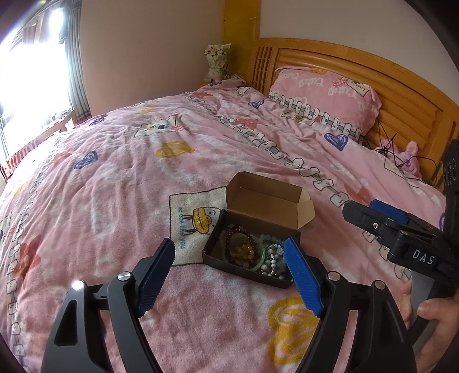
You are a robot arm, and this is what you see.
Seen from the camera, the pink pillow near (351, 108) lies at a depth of 0.601 metres.
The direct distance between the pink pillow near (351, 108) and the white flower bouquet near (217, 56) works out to 1.312 metres.
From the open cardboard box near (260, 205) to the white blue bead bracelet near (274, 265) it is 0.136 metres.
